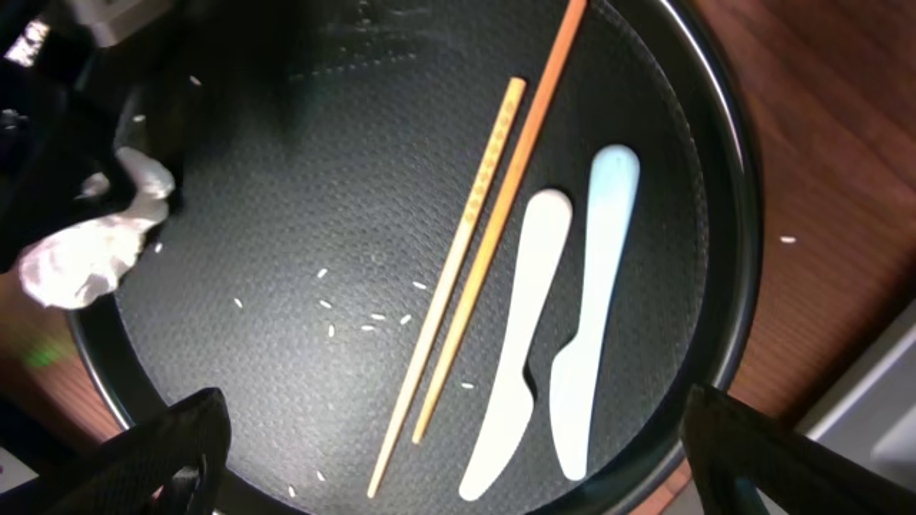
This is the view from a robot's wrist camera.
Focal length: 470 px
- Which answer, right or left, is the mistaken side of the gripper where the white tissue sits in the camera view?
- Right.
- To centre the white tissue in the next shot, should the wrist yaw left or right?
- Left.
